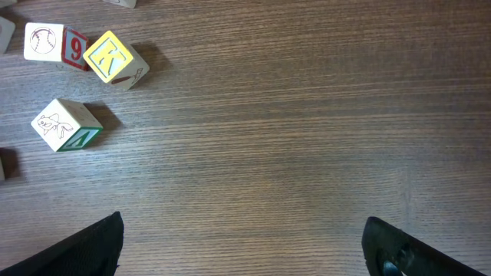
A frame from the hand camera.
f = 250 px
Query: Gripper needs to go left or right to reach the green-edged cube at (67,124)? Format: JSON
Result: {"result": "left"}
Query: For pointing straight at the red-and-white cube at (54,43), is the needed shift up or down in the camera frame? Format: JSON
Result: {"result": "up"}
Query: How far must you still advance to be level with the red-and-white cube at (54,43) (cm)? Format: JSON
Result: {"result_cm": 13.0}
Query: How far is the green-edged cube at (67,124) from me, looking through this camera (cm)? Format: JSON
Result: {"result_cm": 18.9}
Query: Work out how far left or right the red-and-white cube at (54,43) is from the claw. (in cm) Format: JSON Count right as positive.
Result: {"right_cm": -14.7}
